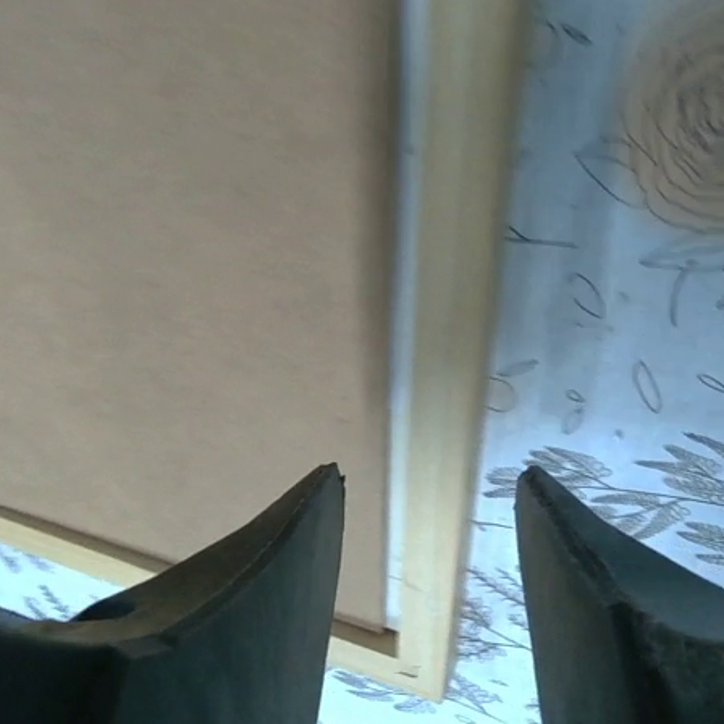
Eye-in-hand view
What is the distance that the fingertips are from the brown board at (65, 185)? 12.2 cm
